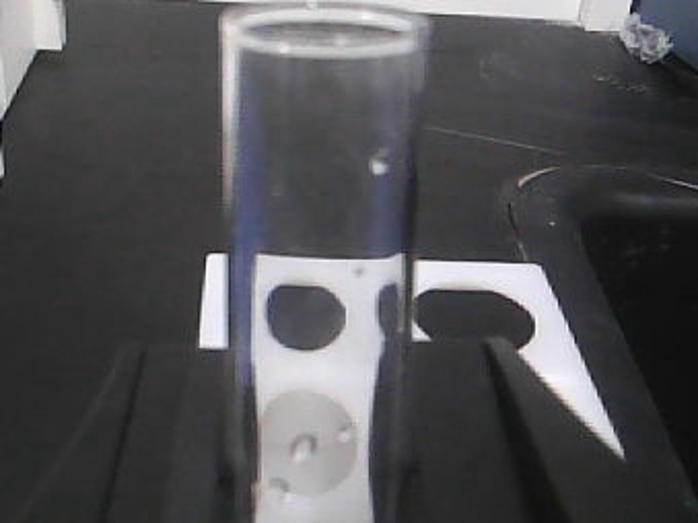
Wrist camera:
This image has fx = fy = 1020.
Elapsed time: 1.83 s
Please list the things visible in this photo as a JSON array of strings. ["clear cylindrical tube", "dark gripper jaws", "flat white piece with rounded openings", "black surface", "black recessed area", "crumpled translucent item"]
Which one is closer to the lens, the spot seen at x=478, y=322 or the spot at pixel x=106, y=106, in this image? The spot seen at x=478, y=322.
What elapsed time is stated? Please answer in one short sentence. The stated elapsed time is 1.83 s.
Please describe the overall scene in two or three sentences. A clear, open-topped cylindrical tube stands upright in the foreground, close to the dark jaws of a gripper. Behind it, a flat white piece with dark rounded openings rests on a black surface. A black recessed area lies to the right, and a crumpled, translucent item is visible in the upper right corner.
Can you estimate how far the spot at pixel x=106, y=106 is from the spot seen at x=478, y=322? 21.4 cm.
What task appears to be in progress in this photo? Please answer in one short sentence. A gripper appears to be holding or handling a clear cylindrical tube.
